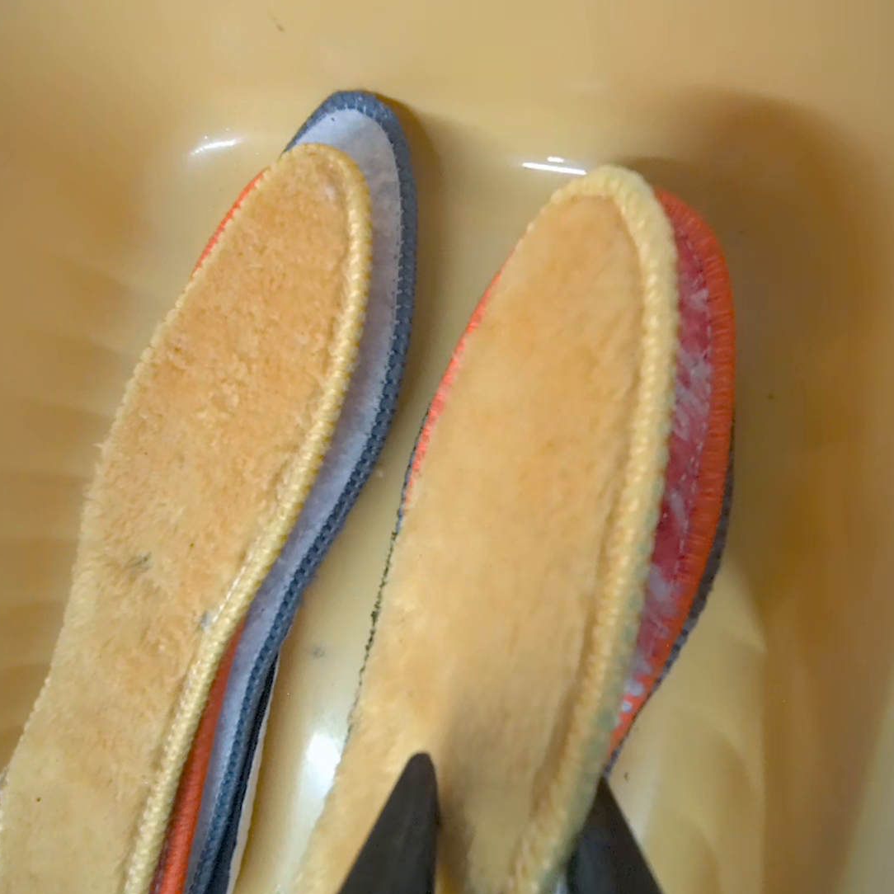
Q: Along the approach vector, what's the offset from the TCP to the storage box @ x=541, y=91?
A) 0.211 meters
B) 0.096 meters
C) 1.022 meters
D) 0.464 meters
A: B
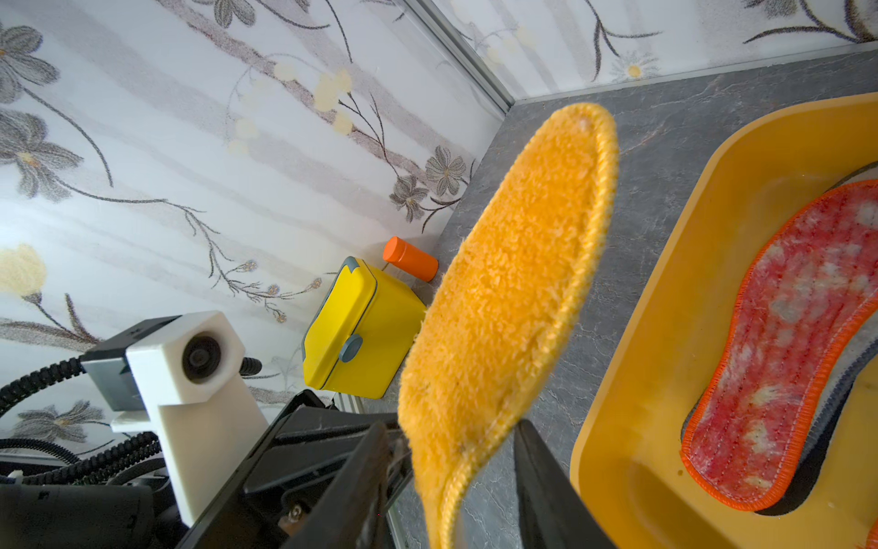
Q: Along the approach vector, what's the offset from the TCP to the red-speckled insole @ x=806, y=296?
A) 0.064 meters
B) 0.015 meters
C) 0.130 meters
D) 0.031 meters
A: C
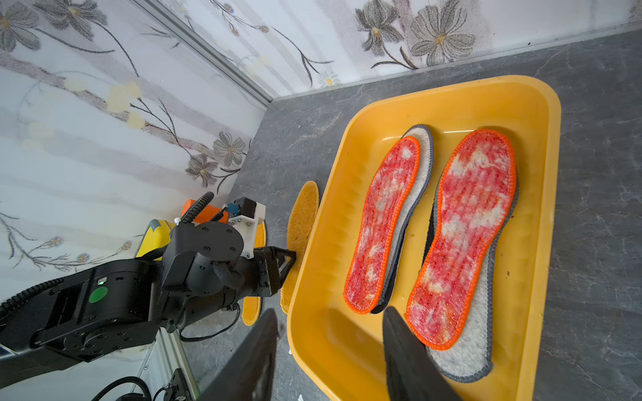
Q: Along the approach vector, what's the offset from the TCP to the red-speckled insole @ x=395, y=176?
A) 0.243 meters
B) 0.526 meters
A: A
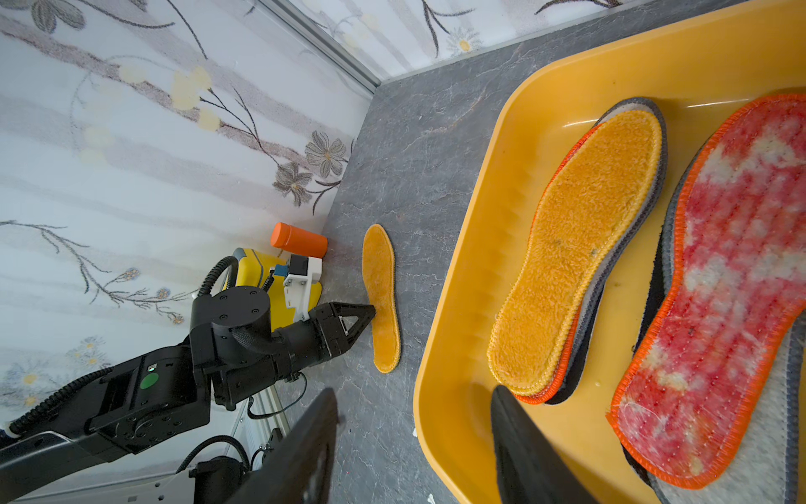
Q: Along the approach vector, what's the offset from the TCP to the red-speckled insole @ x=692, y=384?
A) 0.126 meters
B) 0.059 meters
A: B
